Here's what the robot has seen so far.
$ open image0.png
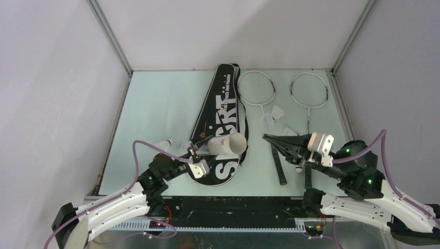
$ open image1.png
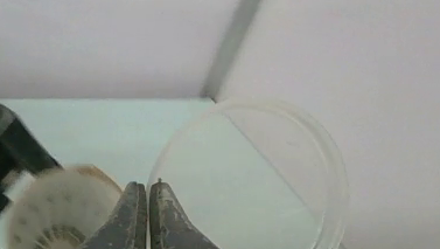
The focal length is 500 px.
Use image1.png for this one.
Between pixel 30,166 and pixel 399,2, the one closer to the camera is pixel 30,166.
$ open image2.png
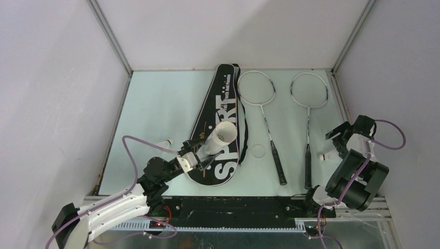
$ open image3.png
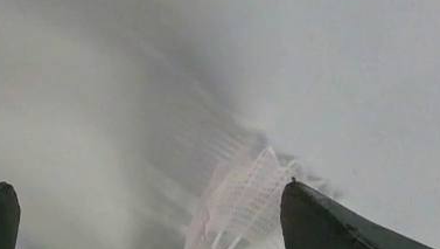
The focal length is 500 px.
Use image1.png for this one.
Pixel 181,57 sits 42 inches from the camera.
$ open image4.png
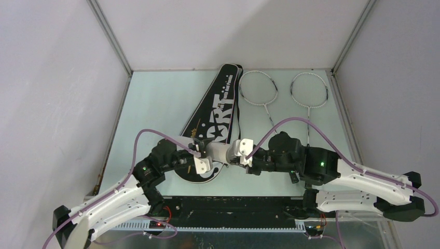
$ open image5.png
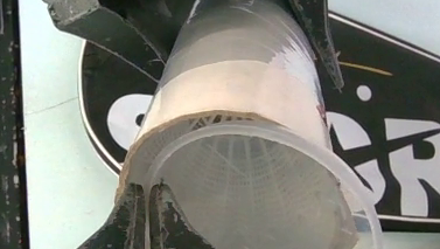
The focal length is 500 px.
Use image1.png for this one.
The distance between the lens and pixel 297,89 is 39 inches.
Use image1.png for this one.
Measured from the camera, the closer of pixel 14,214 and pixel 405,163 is pixel 14,214.
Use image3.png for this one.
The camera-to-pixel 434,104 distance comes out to 6 inches.
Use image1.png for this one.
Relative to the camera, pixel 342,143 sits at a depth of 36 inches.
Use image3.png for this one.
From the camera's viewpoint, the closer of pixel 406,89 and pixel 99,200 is pixel 406,89.
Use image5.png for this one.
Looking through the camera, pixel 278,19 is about 8 inches away.
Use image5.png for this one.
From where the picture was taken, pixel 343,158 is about 20 inches away.
